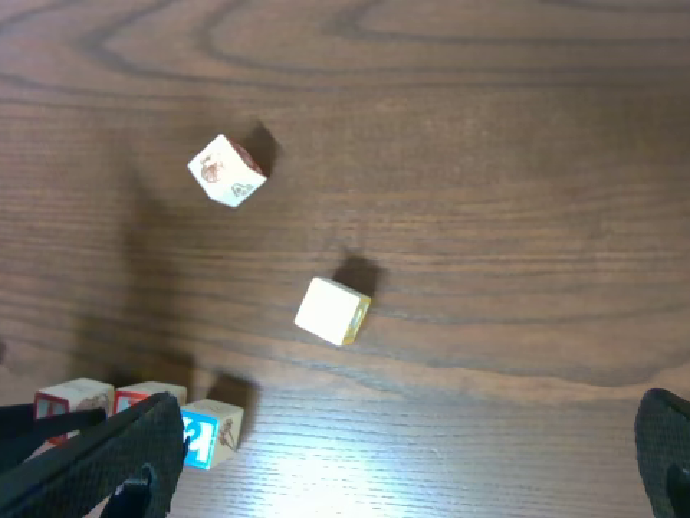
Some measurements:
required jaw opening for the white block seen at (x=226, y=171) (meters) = 0.038
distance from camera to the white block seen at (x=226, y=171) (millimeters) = 285
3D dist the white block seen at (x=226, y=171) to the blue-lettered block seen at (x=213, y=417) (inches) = 5.8
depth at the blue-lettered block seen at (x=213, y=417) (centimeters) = 27.0
